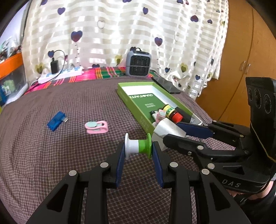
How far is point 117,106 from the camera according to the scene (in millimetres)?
295

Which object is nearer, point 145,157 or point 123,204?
point 123,204

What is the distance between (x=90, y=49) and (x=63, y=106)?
0.384 m

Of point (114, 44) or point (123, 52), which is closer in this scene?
point (114, 44)

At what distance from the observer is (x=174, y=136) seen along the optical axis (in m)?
0.117

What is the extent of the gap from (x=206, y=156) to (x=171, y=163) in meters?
0.039

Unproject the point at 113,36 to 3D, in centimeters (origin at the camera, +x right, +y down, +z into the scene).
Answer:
(-12.9, -43.9, 44.4)

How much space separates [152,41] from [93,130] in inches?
25.18

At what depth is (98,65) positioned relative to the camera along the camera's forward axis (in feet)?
1.776

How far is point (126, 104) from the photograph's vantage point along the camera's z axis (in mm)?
299

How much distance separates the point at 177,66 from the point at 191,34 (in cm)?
29.1

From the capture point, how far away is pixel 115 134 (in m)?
0.224

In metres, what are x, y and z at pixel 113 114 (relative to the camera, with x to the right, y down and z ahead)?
(-0.062, -0.006, 0.268)

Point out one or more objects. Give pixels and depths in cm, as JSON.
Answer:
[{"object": "white-and-green spool", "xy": [138, 146], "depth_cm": 11.4}]

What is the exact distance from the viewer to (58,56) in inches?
15.50

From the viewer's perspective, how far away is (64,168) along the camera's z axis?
142 mm

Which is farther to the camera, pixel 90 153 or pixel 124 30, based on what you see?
pixel 124 30

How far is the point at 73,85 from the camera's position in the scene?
0.357m
